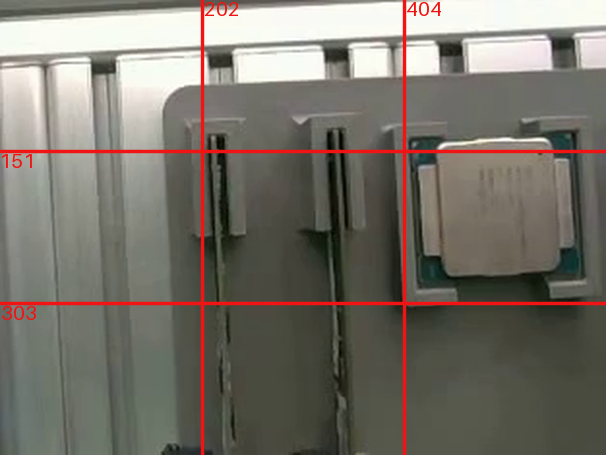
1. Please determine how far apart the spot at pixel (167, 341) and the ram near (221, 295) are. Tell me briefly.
I get 3.1cm.
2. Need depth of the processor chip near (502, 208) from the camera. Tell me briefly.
Roughly 24.9cm.
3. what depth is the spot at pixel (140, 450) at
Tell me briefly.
Somewhere near 25.3cm.
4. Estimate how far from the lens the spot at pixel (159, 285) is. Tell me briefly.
Its depth is about 25.2cm.
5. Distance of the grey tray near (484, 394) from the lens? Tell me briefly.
About 26.3cm.
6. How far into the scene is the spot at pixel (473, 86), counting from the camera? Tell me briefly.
It's 26.4cm away.
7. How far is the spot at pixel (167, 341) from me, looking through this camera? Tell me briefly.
25.3cm.
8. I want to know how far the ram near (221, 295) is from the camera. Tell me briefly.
That's 23.6cm.
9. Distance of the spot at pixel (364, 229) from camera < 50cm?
Yes.
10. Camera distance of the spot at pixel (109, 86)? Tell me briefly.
Depth: 25.5cm.
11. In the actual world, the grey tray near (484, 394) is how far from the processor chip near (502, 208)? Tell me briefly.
Looks like 6.3cm.
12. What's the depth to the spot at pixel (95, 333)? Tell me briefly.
Around 25.2cm.
